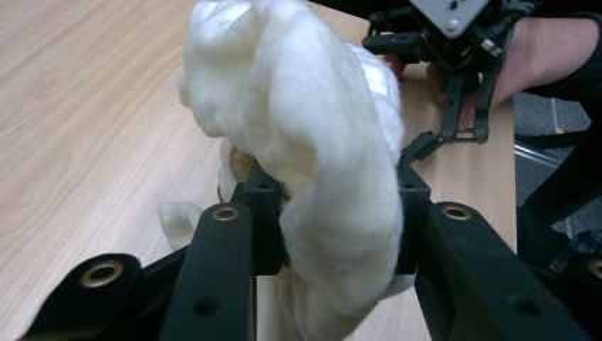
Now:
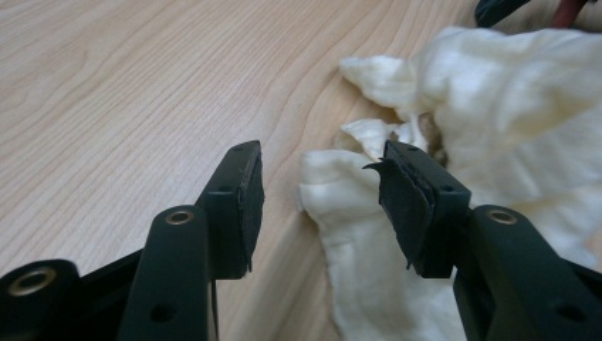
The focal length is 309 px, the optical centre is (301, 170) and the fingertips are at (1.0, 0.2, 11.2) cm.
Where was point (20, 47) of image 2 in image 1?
[20, 160]
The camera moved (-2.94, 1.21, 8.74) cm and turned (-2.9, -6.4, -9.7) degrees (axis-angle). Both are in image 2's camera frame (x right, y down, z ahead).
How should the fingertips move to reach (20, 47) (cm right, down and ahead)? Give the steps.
Match in image 1: (20, 160)
Lens distortion: small
Without the rotation = (20, 160) rotated by (2.9, 6.4, 9.7) degrees = (82, 105)
Shift in x = 82 - 20 = 62 px
Pixels from centre = 82 - 301 = -219 px
Depth = (focal length * move right - pixels from centre * move ahead) / shift = (309 * (-2.94) - (-219) * 8.74) / 62 = (-908.46 - (-1914.06)) / 62 = 1005.6 / 62 = 16.2 cm
Right of the camera = (x - centre x) * depth / focal length = (20 - 301) * 16.2 / 309 = -14.7 cm
Down from the camera = (y - centre y) * depth / focal length = (47 - 170) * 16.2 / 309 = -6.4 cm
Offset = (right, down, depth) - fingertips = (-14.7, -6.4, 16.2) - (1.0, 0.2, 11.2) = (-15.7, -6.6, 5.0) cm
Would the fingertips close on that exact spot? no
